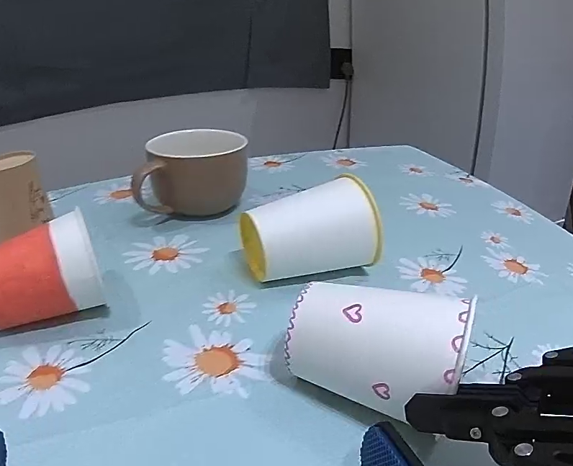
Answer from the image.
Locate the brown kraft paper cup and estimate the distance from the camera (millimeters). Write 'null' for anything that's not in the picture.
(14, 196), 316 mm

Quick check: how far is point (364, 208) from point (438, 235)? No need to be exact. Use a full sentence.
The actual distance between point (364, 208) and point (438, 235) is close to 147 mm.

does point (358, 126) exceed 3000 mm in distance from the camera
No

